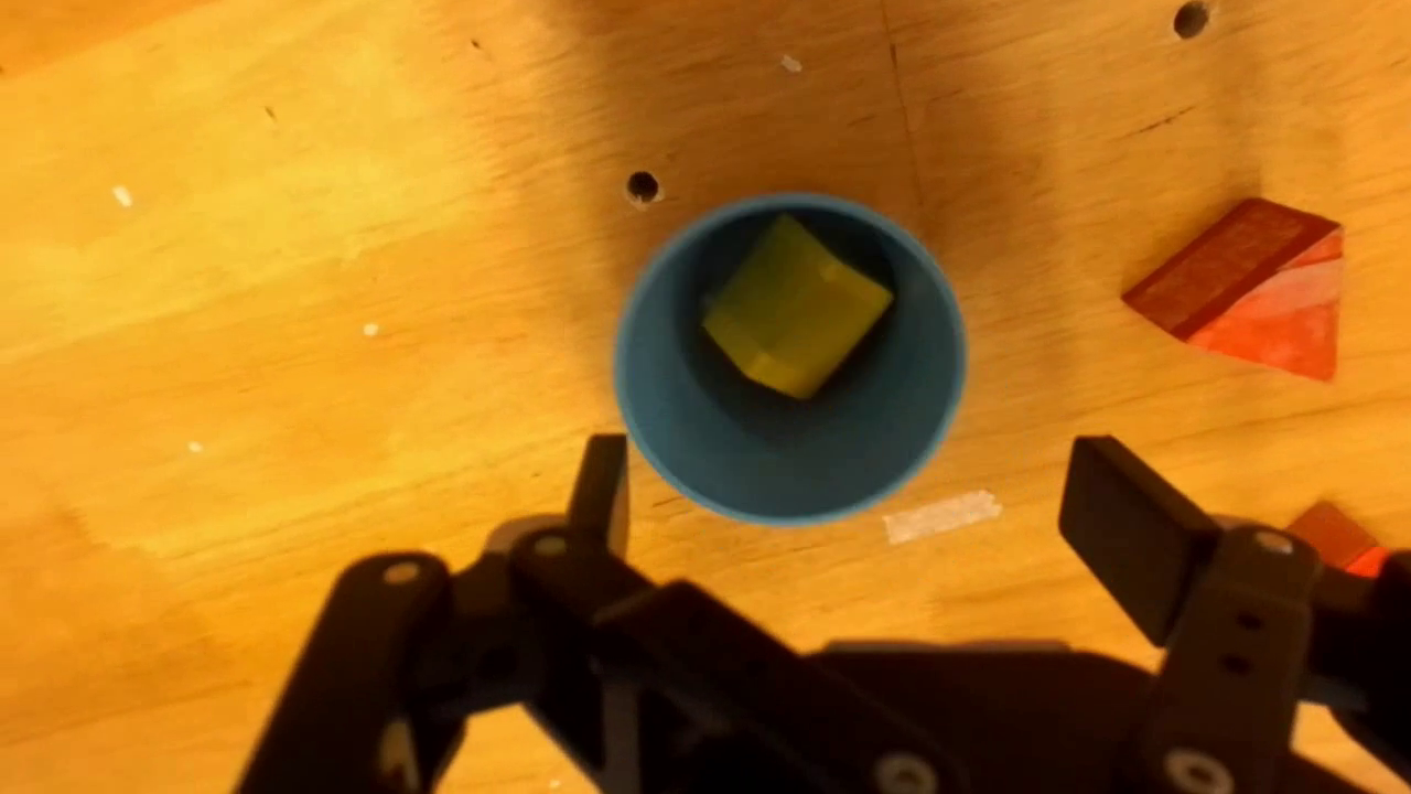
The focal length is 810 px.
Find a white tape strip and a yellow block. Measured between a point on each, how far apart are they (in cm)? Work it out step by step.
White tape strip: at (967, 508), depth: about 28.4 cm
Yellow block: at (796, 310), depth: about 22.4 cm
Offset in the image plane: about 9.2 cm
Depth offset = 28.4 - 22.4 = 6.0 cm
Straight-line distance = sqrt(offset in the image plane^2 + depth offset^2) = sqrt(9.2^2 + 6.0^2) = 11.0 cm
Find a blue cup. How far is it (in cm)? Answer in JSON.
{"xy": [786, 461], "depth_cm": 22.8}
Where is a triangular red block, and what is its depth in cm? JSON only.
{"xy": [1241, 296], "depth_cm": 21.5}
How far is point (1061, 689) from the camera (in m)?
0.091
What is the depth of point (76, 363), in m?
0.274
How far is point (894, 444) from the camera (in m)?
0.213
